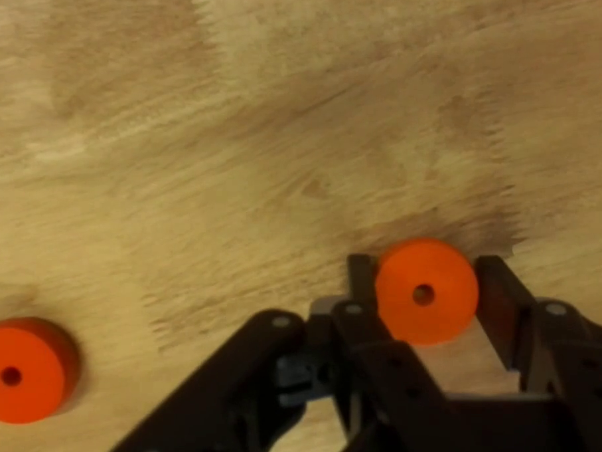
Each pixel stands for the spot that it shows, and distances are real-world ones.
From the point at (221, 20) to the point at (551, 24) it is 11 centimetres.
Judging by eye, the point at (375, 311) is 13 centimetres from the camera.
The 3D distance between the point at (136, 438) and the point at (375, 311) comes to 6 centimetres.
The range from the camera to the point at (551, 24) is 15 centimetres.
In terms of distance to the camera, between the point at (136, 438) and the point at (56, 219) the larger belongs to the point at (56, 219).
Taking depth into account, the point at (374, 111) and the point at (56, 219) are 11 centimetres apart.
